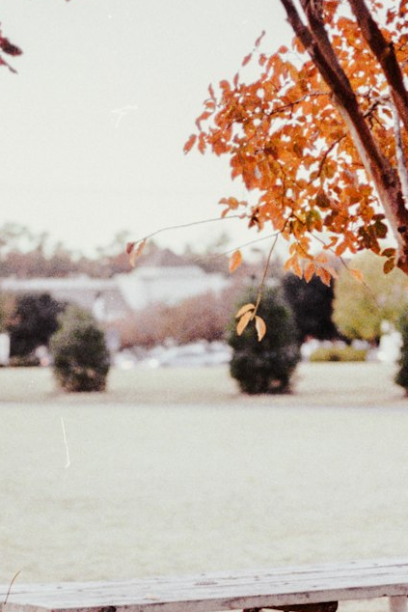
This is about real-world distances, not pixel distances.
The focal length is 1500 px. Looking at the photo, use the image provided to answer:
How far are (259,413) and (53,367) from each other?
835 cm

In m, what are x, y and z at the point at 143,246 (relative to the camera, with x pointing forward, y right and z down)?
(4.94, -0.20, -0.19)

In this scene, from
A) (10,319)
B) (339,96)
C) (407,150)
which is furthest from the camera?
(10,319)

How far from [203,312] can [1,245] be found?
40.0 feet

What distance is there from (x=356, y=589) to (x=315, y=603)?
0.24 meters

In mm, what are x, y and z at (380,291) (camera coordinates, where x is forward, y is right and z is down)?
(47155, 5502, -450)

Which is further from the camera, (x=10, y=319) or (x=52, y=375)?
(x=10, y=319)

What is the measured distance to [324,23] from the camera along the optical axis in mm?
4844

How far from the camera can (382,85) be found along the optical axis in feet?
18.8

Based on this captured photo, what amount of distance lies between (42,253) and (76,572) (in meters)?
52.6

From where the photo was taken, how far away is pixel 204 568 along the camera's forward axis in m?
15.2

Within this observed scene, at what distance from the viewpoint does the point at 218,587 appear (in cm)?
548

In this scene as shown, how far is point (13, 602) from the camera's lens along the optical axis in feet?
16.8

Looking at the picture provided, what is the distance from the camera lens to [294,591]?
17.5ft

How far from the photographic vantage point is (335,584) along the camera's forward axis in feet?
18.2

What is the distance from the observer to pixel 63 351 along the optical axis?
43.6m

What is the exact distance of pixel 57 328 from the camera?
5434cm

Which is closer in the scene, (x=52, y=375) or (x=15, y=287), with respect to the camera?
(x=52, y=375)

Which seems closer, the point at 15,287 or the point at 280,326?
the point at 280,326

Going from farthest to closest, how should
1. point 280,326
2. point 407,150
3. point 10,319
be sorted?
point 10,319
point 280,326
point 407,150

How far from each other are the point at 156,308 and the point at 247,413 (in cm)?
2247

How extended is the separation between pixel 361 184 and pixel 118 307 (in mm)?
55683

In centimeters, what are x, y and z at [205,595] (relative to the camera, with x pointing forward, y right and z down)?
(523, 1, 102)
